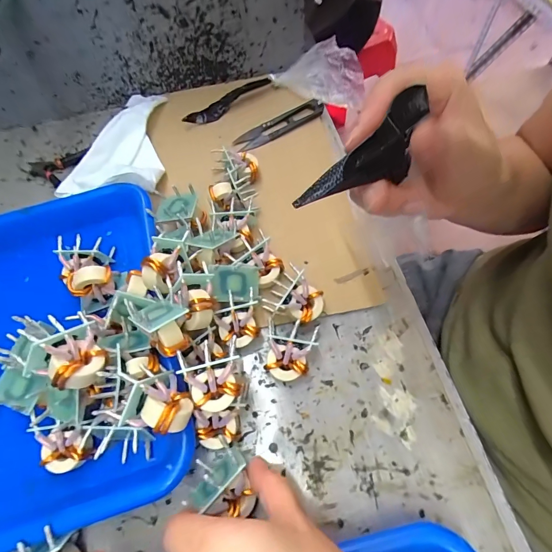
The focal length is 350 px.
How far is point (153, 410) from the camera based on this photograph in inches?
7.61

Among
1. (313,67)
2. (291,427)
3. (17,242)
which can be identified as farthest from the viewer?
(313,67)

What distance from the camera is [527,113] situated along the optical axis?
131.2cm

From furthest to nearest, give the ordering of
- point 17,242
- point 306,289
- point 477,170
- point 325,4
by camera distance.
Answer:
1. point 325,4
2. point 17,242
3. point 306,289
4. point 477,170

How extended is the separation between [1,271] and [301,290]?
26.3cm

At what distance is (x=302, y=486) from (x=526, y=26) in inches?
59.85

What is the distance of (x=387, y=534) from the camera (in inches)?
7.38

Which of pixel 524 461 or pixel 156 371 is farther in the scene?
pixel 524 461

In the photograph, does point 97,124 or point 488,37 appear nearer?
point 97,124

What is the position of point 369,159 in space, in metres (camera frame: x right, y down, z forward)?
(0.043, -0.054, 0.160)

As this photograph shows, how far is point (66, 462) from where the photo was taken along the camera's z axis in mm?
221

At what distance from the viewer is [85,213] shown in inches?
12.26

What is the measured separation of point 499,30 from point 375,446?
1.45 meters

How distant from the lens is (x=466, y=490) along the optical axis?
21.7cm

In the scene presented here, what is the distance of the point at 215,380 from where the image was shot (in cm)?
21.7

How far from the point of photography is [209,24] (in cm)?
35.4

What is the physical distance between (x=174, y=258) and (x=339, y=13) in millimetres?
664

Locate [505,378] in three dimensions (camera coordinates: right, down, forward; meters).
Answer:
(0.192, 0.086, 0.291)

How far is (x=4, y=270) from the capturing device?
304 millimetres

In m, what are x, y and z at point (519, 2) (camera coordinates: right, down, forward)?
(0.754, -0.848, 1.080)

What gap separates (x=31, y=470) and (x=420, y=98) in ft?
1.07

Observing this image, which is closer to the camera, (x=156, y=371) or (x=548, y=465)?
(x=156, y=371)

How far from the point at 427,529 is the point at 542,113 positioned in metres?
0.34
